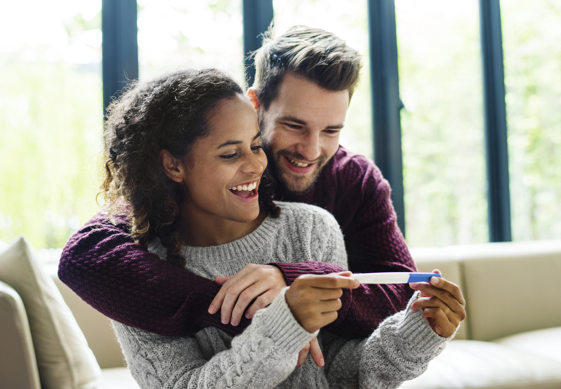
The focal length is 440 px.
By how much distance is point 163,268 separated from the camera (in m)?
1.00

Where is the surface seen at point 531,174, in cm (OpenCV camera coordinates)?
(164, -13, 290)

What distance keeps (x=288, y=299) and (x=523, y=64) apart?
2.75 m

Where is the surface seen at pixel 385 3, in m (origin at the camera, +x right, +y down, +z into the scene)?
(0.60, -1.08, 2.53)

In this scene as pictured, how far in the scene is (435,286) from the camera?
2.87 ft

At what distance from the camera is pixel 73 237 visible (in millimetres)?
1139

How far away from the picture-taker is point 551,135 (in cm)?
291

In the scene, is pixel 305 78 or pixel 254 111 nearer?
pixel 254 111

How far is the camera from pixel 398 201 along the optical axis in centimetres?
256

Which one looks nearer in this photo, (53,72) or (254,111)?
(254,111)

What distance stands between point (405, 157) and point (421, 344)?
73.2 inches

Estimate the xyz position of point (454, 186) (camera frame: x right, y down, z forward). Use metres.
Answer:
(1.10, -0.05, 2.82)

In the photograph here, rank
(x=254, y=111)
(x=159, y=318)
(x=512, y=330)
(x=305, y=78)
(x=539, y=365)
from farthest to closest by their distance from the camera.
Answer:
(x=512, y=330), (x=539, y=365), (x=305, y=78), (x=254, y=111), (x=159, y=318)

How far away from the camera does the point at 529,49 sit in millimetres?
2820

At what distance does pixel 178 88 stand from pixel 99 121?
1293mm

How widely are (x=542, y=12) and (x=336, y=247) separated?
102 inches

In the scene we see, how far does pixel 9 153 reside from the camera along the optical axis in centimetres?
213

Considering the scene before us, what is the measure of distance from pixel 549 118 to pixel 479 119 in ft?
1.64

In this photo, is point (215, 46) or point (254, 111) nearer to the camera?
point (254, 111)

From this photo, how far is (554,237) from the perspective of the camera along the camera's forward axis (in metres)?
3.00

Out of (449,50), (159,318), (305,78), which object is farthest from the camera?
(449,50)

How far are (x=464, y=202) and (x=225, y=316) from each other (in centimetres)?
233

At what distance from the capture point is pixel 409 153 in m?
2.66
